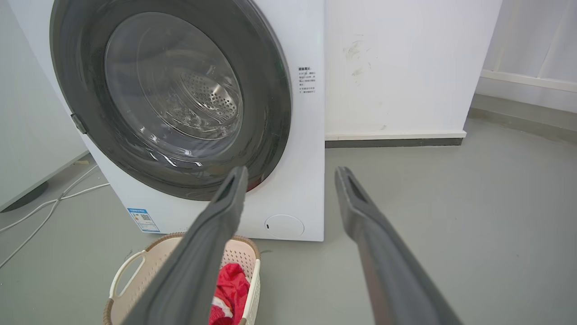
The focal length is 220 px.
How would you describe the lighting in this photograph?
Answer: Bright and fairly even.
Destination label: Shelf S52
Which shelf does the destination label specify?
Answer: Shelf S52.
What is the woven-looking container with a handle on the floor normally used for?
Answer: It is normally used for holding and carrying laundry.
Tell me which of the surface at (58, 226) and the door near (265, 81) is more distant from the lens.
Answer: surface at (58, 226)
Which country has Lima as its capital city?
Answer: Lima is the capital city of Peru.
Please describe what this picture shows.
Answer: A white front-loading washing machine stands on a grey floor beside a basket containing red fabric, with two dark gripper fingers in the foreground.
